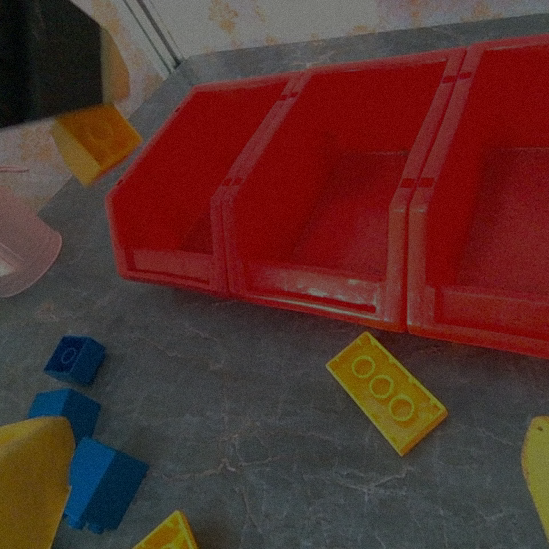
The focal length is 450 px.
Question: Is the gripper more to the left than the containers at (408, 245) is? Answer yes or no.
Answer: Yes.

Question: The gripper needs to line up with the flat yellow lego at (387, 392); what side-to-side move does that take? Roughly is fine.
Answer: Right by 5 centimetres.

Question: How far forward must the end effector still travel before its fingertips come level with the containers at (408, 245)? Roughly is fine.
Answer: 14 centimetres.

